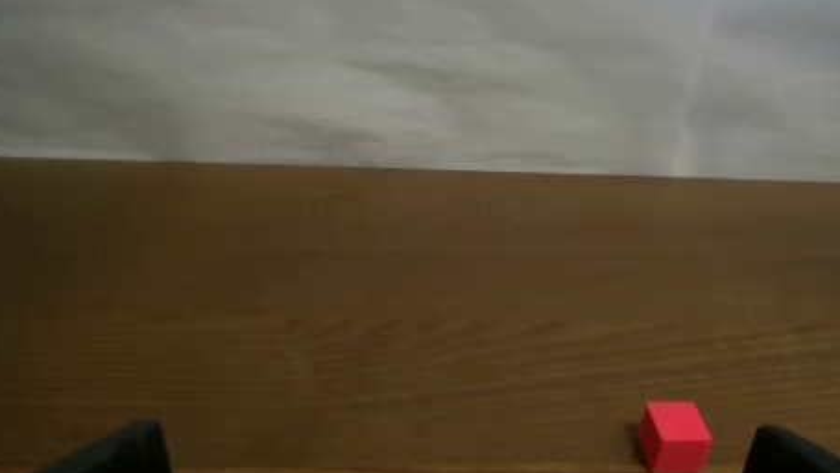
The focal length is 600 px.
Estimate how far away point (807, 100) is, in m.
0.624
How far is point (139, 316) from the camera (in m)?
0.406
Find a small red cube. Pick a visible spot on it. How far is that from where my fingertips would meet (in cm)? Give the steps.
Where the fingertips would meet: at (449, 461), depth: about 9.6 cm
Small red cube: at (672, 435), depth: about 30.0 cm
Forward = object depth - fingertip depth = 30.0 - 9.6 = 20.4 cm
Right of the fingertips: about 11.3 cm
Down from the fingertips: about 6.2 cm
Straight-line distance = sqrt(forward^2 + right^2 + down^2) = sqrt(20.4^2 + 11.3^2 + 6.2^2) = 24.1 cm
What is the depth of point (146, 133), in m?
0.619
